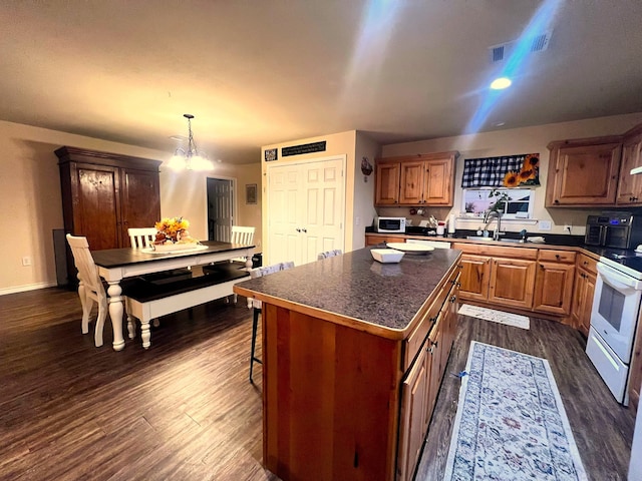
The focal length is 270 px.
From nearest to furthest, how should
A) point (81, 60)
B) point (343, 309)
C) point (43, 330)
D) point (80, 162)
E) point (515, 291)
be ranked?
point (343, 309)
point (81, 60)
point (43, 330)
point (515, 291)
point (80, 162)

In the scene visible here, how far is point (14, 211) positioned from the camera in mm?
3793

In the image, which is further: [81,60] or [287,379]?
[81,60]

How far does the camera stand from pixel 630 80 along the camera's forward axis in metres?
2.28

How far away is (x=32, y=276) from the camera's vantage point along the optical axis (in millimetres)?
3988

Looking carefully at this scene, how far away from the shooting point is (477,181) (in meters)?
3.88

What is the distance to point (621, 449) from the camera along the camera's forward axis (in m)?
1.45

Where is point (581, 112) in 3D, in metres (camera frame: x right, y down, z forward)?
(2.91, -1.43, 3.02)

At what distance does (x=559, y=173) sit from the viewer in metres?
3.24

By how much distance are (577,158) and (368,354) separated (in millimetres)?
3780

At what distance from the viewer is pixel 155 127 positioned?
3.79 metres

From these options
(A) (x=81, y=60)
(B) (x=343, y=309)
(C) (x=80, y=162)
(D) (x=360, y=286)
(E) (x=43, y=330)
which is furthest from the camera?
(C) (x=80, y=162)

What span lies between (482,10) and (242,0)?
52.6 inches

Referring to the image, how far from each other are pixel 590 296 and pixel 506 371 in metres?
1.29

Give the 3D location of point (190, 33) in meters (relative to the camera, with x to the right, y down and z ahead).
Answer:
(-0.86, -1.36, 1.77)

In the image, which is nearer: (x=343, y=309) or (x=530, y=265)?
(x=343, y=309)

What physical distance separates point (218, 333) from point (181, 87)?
94.0 inches

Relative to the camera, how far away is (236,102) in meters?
2.88

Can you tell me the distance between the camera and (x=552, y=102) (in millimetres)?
2754

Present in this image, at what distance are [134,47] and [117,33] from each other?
15 centimetres

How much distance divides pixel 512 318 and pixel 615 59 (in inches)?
100

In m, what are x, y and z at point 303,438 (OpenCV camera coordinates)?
(-0.08, 0.85, 1.16)

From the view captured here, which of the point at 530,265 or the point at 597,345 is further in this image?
the point at 530,265
